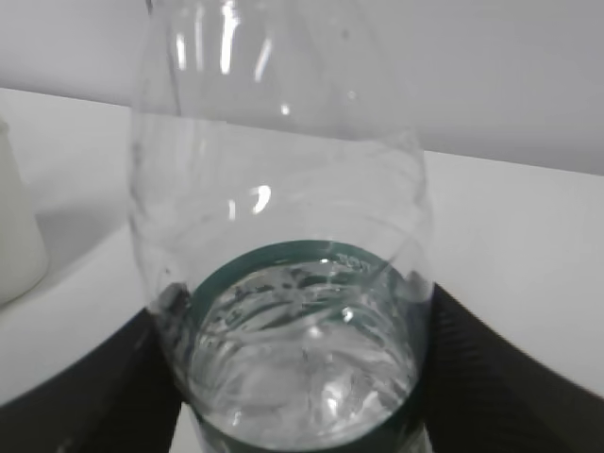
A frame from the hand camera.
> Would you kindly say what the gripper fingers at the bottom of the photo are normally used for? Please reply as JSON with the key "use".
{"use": "grasping and holding objects"}
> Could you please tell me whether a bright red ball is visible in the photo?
No, there isn't one.
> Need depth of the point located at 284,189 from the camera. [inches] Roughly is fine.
I'd estimate 13 inches.
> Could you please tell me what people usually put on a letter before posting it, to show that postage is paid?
A postage stamp.
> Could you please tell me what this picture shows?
A clear, shiny, rounded object with a dark green ring near its lower end is seen up close against a pale surface, with part of a white object at the left edge.
